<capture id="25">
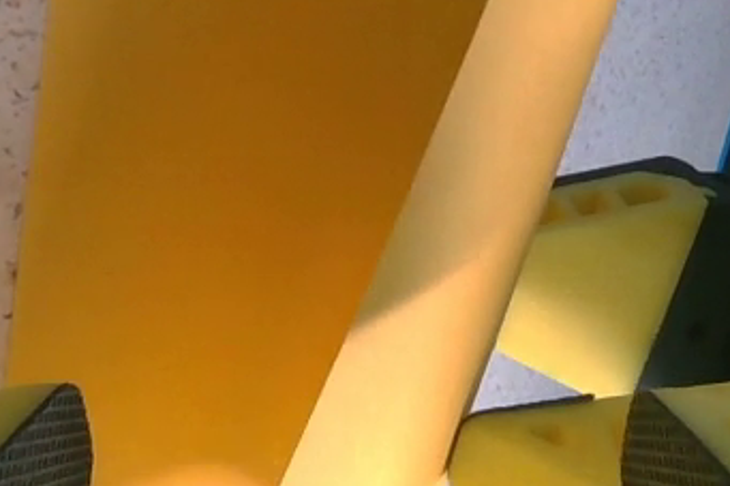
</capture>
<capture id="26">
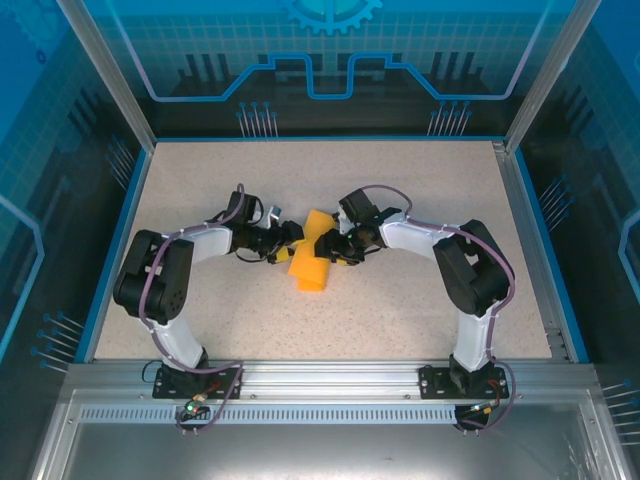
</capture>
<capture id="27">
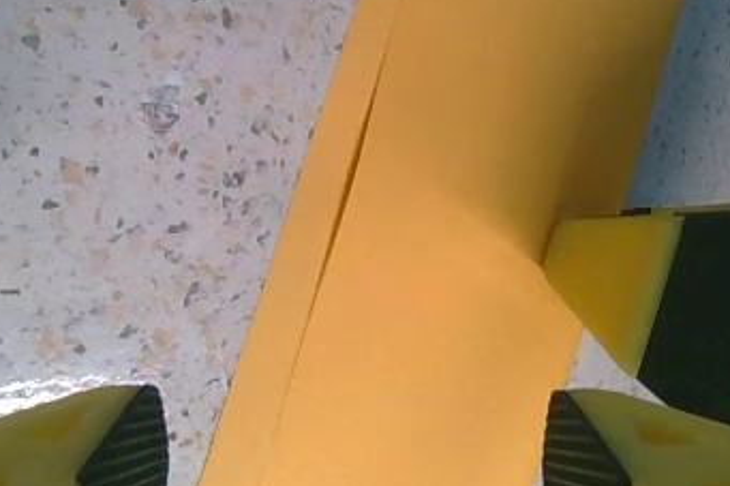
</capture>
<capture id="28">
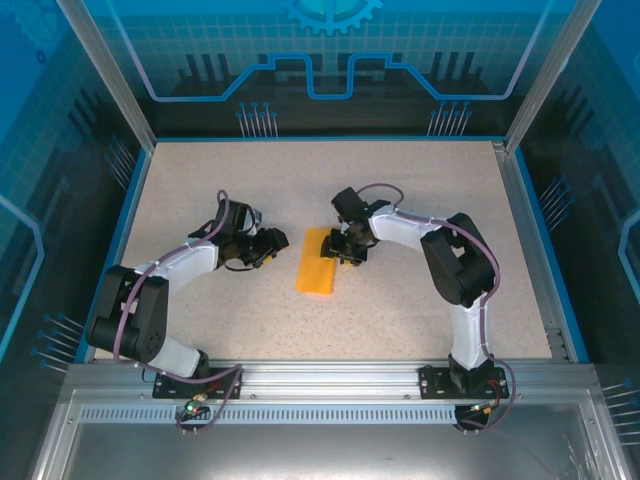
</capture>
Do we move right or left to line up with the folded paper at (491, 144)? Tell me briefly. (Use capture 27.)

That's right.

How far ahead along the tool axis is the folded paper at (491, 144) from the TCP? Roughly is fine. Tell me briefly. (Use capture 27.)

Roughly 5in ahead of the tips.

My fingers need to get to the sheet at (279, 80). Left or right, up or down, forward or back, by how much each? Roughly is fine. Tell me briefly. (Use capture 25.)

Roughly 1in to the left, 0in up and 3in forward.

